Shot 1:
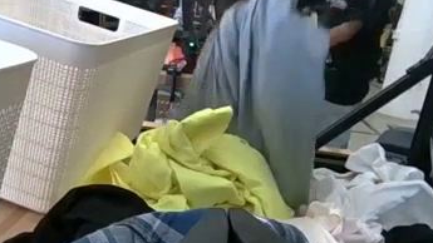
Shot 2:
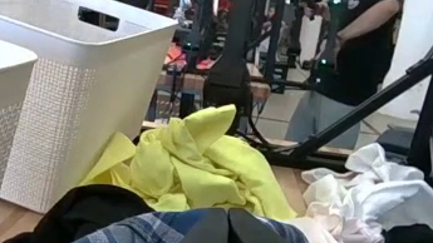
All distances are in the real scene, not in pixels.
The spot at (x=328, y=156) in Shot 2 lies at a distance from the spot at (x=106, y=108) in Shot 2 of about 474 millimeters.
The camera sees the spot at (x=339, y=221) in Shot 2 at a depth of 453 millimeters.
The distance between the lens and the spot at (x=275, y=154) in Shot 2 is 774 millimeters.
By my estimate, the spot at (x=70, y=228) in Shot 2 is 344 millimeters from the camera.
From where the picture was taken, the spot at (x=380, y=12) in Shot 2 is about 2139 millimeters away.
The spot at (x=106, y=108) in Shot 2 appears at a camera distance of 490 millimeters.
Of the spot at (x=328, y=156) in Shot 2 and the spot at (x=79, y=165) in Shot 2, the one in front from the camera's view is the spot at (x=79, y=165) in Shot 2.
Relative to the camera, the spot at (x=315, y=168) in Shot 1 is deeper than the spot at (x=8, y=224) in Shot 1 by 313 millimeters.
